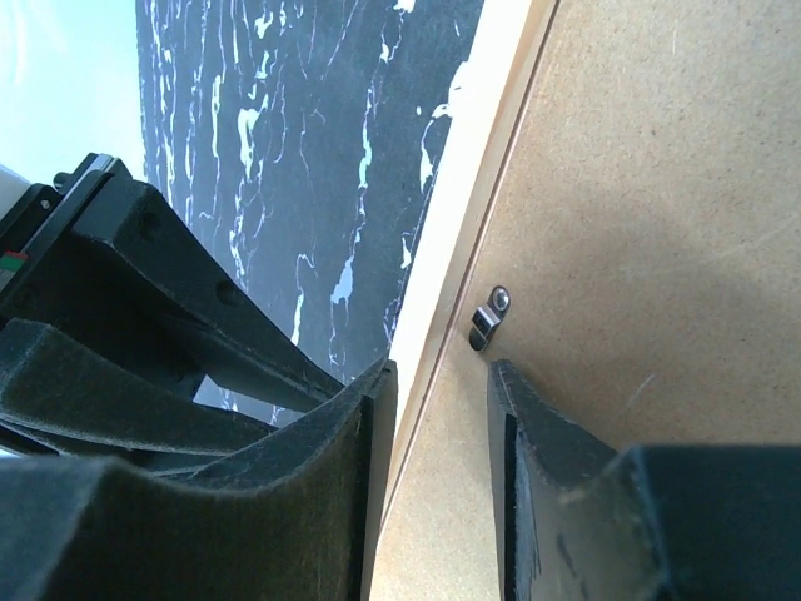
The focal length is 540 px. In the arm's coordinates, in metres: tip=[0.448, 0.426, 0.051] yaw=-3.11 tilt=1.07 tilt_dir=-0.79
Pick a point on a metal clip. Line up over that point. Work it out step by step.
Metal clip: pixel (488, 319)
Going straight down, the gripper lands at: (481, 360)
Offset right in the image ~ 0.004 m
Offset up in the image ~ 0.013 m
Image right, in the arm's axes = (cos(yaw), sin(yaw)) = (cos(-3.11), sin(-3.11)) = (-1.000, -0.032)
Image up, in the arm's axes = (-sin(yaw), cos(yaw)) = (0.032, -1.000)
Move = offset right * image right + offset up * image up = 0.004 * (-1.000, -0.032) + 0.013 * (0.032, -1.000) = (-0.004, -0.013) m
New position = tip + move = (0.448, 0.426) + (-0.004, -0.013) = (0.444, 0.413) m
Length of the move = sqrt((-0.004)**2 + (-0.013)**2) = 0.014 m
Lined up before the move (within 0.02 m)? 0.014 < 0.02, so yes
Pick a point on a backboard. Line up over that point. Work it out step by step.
Backboard: pixel (751, 188)
Going straight down, the gripper lands at: (481, 360)
Offset right in the image ~ 0.074 m
Offset up in the image ~ 0.048 m
Image right, in the arm's axes = (cos(yaw), sin(yaw)) = (cos(-3.11), sin(-3.11)) = (-1.000, -0.032)
Image up, in the arm's axes = (-sin(yaw), cos(yaw)) = (0.032, -1.000)
Move = offset right * image right + offset up * image up = 0.074 * (-1.000, -0.032) + 0.048 * (0.032, -1.000) = (-0.072, -0.050) m
New position = tip + move = (0.448, 0.426) + (-0.072, -0.050) = (0.376, 0.376) m
Length of the move = sqrt((-0.072)**2 + (-0.050)**2) = 0.088 m
Lined up before the move (within 0.02 m)? 0.088 >= 0.02, so no
